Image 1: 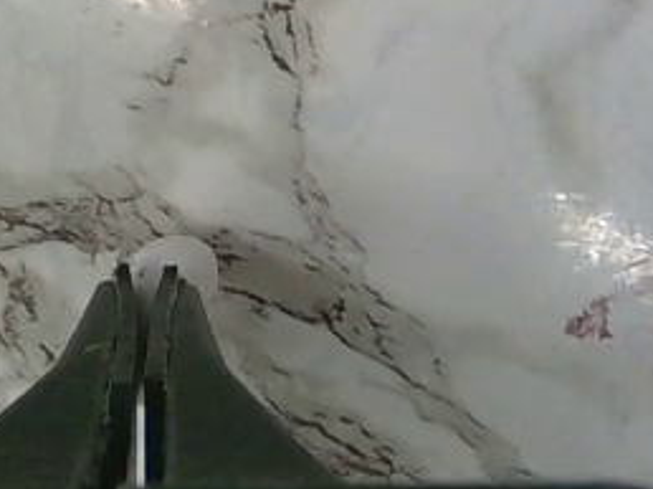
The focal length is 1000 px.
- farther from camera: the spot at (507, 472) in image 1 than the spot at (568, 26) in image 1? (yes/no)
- yes
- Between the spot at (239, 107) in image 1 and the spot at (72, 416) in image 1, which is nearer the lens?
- the spot at (72, 416) in image 1
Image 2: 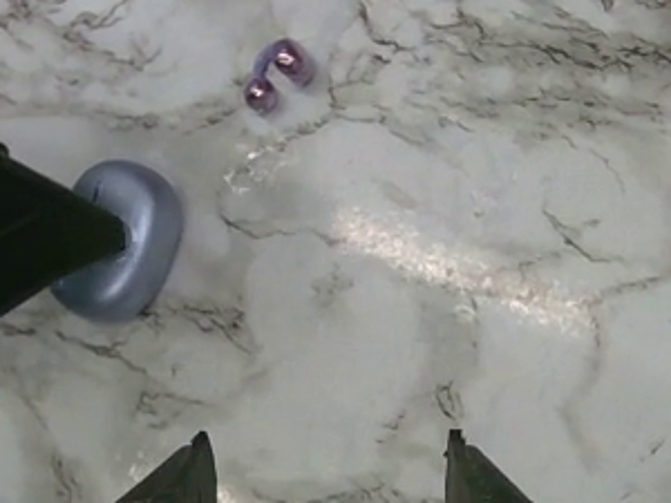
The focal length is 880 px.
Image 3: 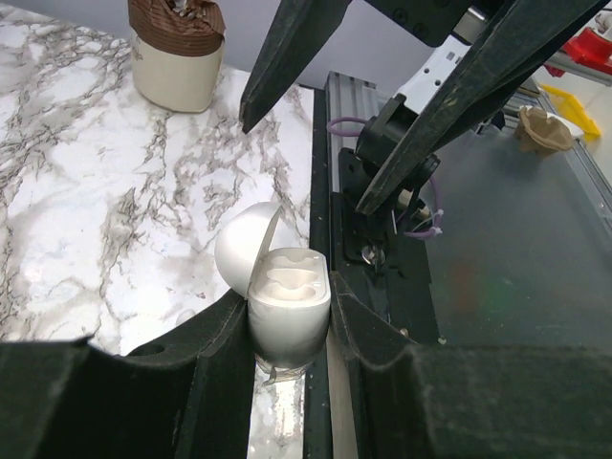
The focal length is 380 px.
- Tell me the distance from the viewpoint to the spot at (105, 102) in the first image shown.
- 0.164 metres
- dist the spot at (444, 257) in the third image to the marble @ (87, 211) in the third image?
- 0.425 metres
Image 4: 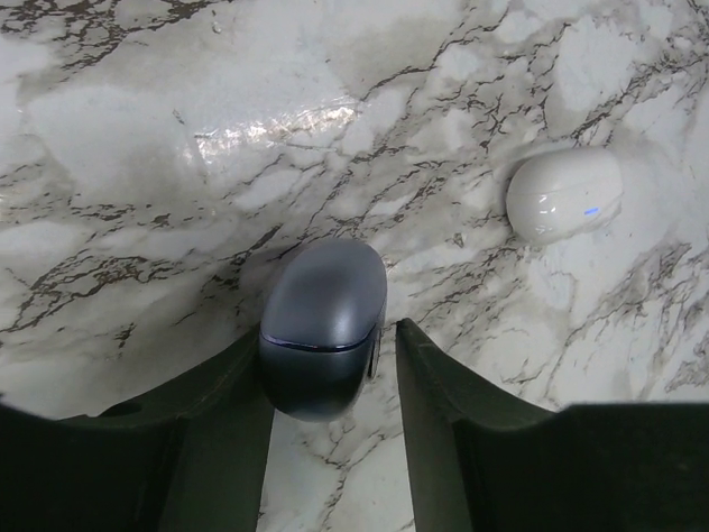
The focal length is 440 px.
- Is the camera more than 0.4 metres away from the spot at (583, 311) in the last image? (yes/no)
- no
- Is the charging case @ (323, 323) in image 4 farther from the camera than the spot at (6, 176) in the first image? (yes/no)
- no
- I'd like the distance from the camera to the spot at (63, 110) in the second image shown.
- 0.392 metres
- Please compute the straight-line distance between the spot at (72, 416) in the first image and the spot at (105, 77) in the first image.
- 0.083 metres
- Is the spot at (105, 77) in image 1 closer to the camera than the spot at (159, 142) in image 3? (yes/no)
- yes
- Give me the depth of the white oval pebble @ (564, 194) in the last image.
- 0.186 metres
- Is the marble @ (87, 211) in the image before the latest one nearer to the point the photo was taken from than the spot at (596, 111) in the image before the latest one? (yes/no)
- yes
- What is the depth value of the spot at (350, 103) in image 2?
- 0.343 metres
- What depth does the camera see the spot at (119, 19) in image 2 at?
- 0.393 metres
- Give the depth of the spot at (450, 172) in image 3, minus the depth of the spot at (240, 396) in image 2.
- 0.282 metres
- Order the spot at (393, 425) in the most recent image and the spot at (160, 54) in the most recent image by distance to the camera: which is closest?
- the spot at (160, 54) in the most recent image
